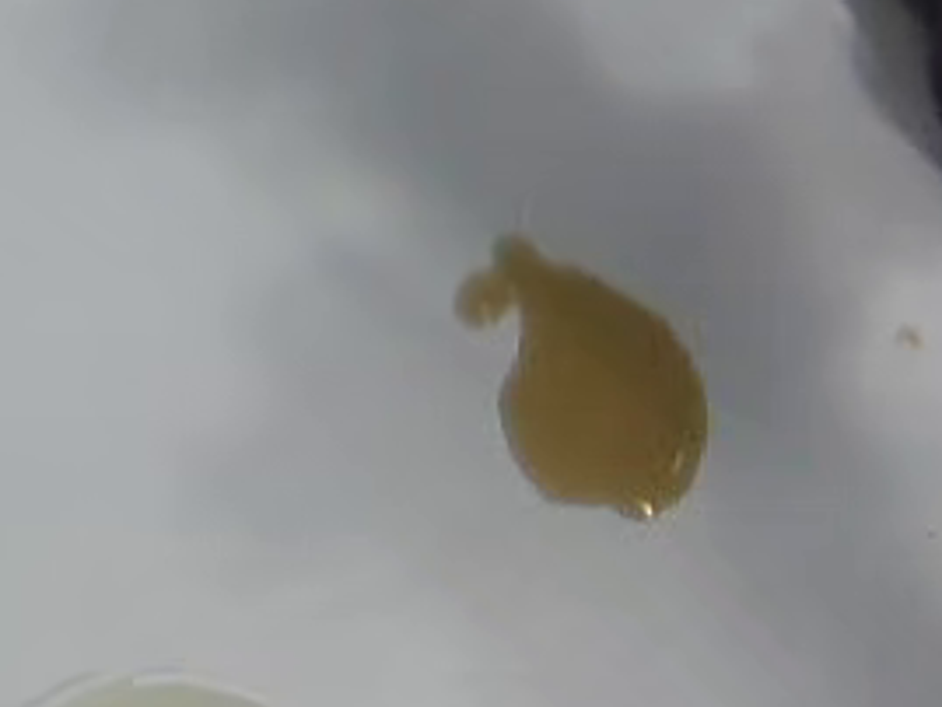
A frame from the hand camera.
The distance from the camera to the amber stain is 35.0 cm.
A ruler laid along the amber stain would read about 5.9 cm.
